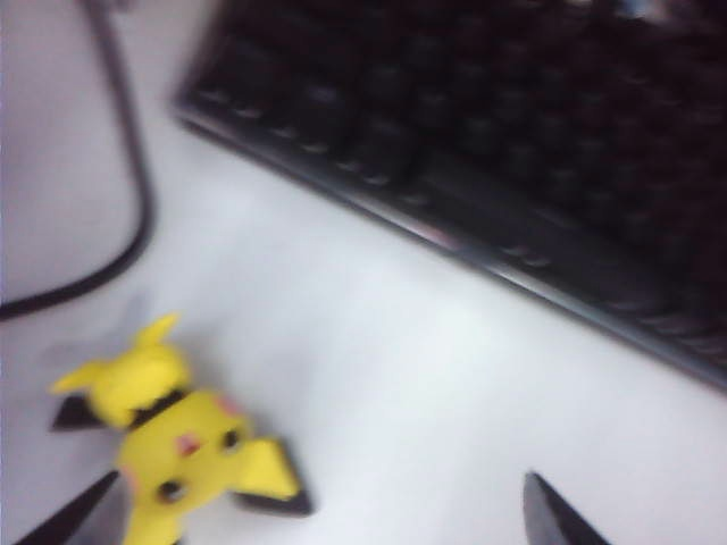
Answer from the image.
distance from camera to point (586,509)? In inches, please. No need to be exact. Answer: 8 in
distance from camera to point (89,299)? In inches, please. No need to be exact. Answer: 6 in
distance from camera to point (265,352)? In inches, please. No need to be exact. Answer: 7 in
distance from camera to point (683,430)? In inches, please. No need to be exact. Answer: 10 in
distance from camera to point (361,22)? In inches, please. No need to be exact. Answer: 7 in
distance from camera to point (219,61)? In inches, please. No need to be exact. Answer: 6 in
